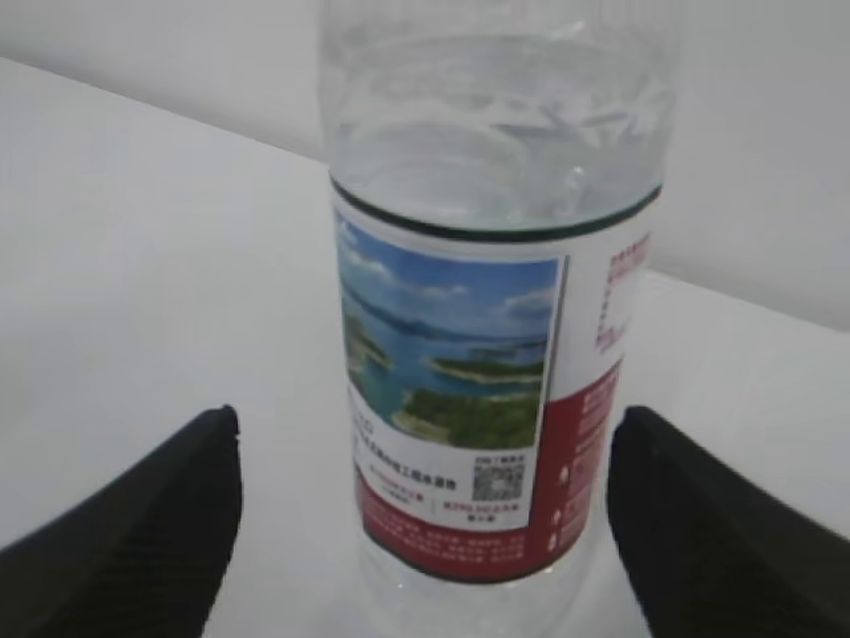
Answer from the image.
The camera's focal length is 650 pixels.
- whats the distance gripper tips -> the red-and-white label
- Approx. 2.2 cm.
